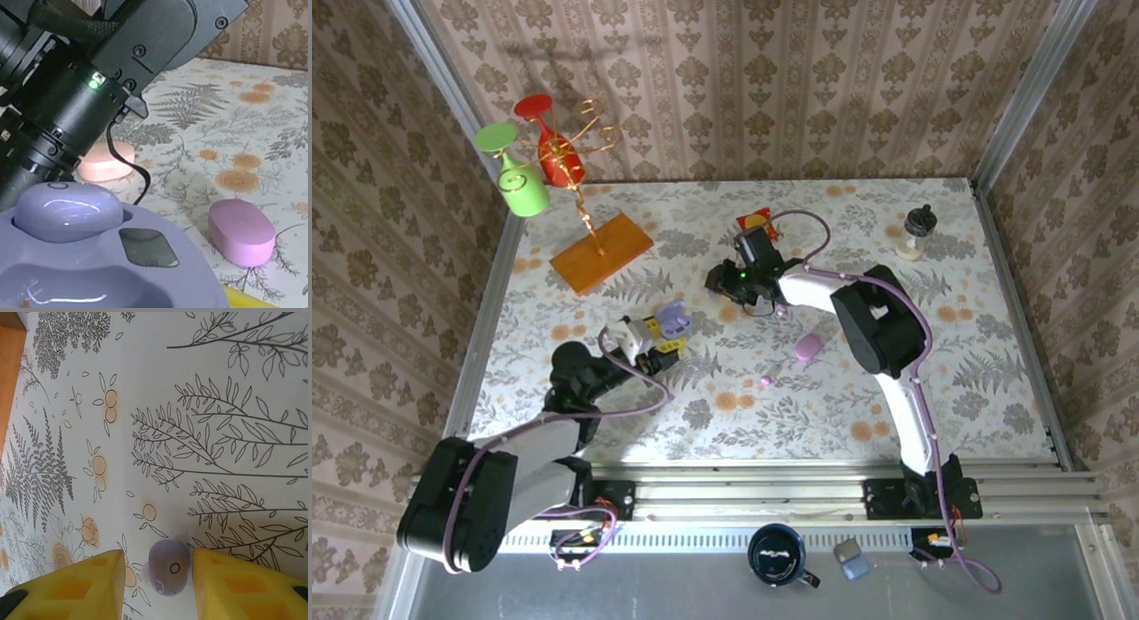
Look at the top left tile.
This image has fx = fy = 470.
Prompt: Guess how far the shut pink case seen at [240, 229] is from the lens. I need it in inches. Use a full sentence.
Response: From where the picture was taken, the shut pink case seen at [240, 229] is about 13.3 inches away.

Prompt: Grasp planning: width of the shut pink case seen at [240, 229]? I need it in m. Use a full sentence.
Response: The real width of the shut pink case seen at [240, 229] is roughly 0.047 meters.

